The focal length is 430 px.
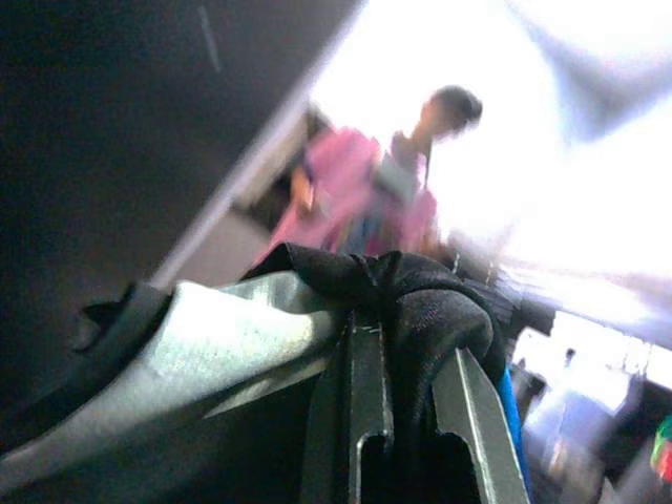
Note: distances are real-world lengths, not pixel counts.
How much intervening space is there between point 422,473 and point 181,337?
0.163ft

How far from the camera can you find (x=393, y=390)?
74 mm

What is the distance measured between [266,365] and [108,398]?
3.0 cm

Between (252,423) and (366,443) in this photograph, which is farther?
(252,423)

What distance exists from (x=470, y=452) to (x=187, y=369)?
53mm

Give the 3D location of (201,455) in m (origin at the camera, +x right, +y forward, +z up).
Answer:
(-0.028, 0.085, -0.041)

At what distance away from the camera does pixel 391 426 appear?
0.065 m

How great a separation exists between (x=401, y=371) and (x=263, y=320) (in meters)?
0.035

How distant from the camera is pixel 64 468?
3.22 inches

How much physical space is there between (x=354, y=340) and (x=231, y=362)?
0.026 m

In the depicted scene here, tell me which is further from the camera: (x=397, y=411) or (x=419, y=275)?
(x=419, y=275)

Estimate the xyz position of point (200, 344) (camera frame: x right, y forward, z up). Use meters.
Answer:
(-0.028, 0.084, -0.018)

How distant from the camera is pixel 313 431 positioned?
67 mm

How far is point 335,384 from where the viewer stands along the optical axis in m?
0.075

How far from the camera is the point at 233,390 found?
3.56 inches

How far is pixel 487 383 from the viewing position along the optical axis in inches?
2.87

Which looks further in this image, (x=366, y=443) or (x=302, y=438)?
(x=302, y=438)

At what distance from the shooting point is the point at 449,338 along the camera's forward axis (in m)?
0.077

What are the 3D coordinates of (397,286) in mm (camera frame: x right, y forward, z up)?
(13, 97, -8)

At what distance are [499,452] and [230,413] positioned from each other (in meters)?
0.053

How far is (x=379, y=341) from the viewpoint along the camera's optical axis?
0.083 metres
